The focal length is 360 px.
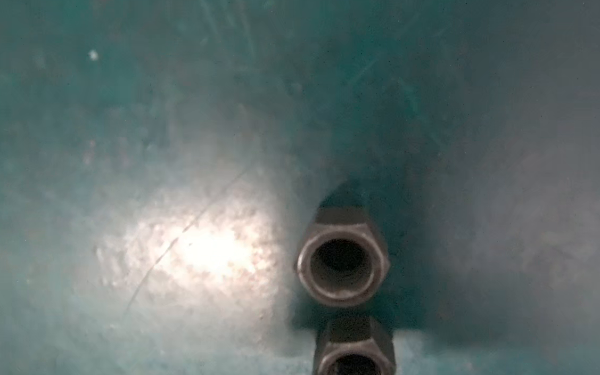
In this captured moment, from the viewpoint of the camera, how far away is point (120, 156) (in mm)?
98

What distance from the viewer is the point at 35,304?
0.12 meters

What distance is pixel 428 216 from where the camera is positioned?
0.298ft

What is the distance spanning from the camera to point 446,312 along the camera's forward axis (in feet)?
0.33

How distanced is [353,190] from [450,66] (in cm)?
3.6

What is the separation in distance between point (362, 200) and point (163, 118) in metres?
0.05

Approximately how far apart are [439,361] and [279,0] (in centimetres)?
10.3

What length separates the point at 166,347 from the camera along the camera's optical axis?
0.378 ft

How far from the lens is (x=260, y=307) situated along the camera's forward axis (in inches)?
4.19

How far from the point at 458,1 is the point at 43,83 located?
0.10 meters

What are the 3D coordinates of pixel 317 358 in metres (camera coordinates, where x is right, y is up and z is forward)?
(0.006, -0.045, 0.098)

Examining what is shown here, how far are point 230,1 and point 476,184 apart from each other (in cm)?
7.0

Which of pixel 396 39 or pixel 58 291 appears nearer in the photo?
pixel 396 39

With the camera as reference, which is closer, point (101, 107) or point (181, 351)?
point (101, 107)

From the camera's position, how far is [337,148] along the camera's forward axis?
89 millimetres

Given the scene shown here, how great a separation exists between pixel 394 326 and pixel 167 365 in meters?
0.07

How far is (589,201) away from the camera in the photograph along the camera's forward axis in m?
0.08

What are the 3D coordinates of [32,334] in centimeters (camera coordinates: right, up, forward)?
(-7.9, -4.2, 12.0)

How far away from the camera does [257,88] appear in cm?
8.8

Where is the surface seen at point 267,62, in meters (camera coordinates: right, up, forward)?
(-0.006, 0.027, 0.085)
